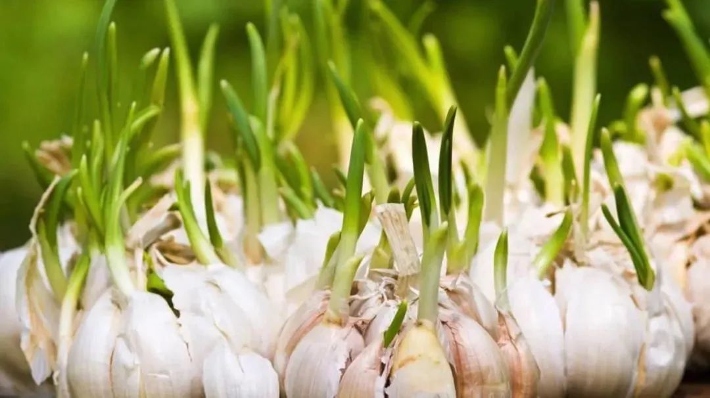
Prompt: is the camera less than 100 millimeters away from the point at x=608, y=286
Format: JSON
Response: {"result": false}

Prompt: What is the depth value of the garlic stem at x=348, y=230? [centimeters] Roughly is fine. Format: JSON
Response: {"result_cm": 27}

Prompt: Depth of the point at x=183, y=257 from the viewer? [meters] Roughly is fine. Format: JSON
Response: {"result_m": 0.30}

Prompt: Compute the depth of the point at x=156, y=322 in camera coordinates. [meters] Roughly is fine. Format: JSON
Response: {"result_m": 0.27}

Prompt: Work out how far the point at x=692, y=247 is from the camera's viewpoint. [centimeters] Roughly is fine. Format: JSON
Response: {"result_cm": 32}

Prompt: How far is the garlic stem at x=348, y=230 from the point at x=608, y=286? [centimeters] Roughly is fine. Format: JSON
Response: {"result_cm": 6}

